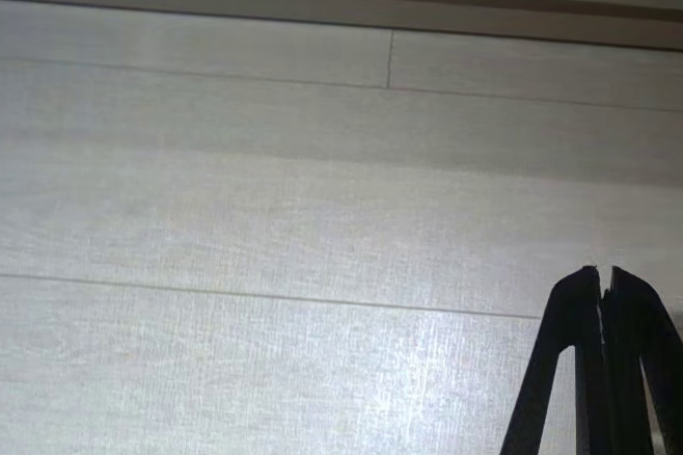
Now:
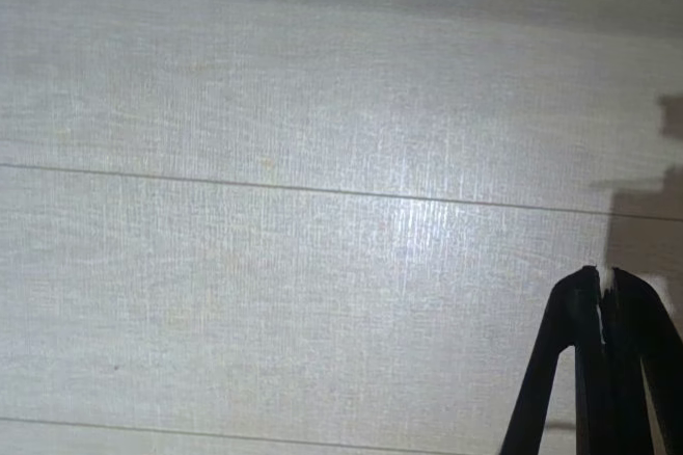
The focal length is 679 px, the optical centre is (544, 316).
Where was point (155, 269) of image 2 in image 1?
[212, 369]
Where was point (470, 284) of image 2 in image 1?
[481, 381]
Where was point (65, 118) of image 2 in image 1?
[158, 247]
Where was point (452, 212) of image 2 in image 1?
[467, 321]
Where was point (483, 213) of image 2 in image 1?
[492, 322]
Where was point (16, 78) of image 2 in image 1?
[124, 217]
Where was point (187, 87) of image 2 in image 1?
[259, 223]
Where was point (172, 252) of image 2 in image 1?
[229, 355]
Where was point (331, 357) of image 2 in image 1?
[357, 447]
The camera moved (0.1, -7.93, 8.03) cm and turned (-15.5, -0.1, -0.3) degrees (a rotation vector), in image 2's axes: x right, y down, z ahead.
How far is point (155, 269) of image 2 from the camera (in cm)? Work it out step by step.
Match in image 1: (212, 369)
Lens distortion: small
Corrected for the turn = (212, 369) rotated by (15.5, 0.1, 0.3) degrees = (208, 182)
Disparity in y = 182 - 269 = -87 px
Pixels from centre = 182 - 316 = -134 px
Depth = (focal length × move down - pixels from centre × move ahead) / disparity = (679 × (-7.93) - (-134) × 8.03) / (-87) = (-5384.47 - (-1076.02)) / (-87) = -4308.45 / (-87) = 49.5 cm
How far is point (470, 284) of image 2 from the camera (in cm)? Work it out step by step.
Match in image 1: (481, 381)
Lens distortion: small
Corrected for the turn = (481, 381) rotated by (15.5, 0.1, 0.3) degrees = (482, 196)
Disparity in y = 196 - 284 = -88 px
Pixels from centre = 196 - 316 = -120 px
Depth = (focal length × move down - pixels from centre × move ahead) / disparity = (679 × (-7.93) - (-120) × 8.03) / (-88) = (-5384.47 - (-963.6)) / (-88) = -4420.87 / (-88) = 50.2 cm
